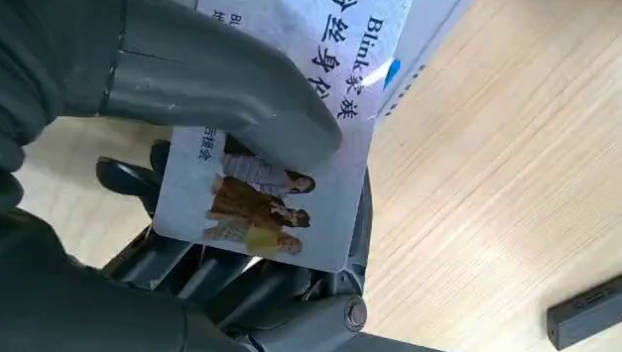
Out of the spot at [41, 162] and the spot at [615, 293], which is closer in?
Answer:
the spot at [41, 162]
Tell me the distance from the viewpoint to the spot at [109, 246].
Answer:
approx. 8.1 inches
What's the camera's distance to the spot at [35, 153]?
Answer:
approx. 6.6 inches
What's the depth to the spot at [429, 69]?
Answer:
approx. 6.9 inches
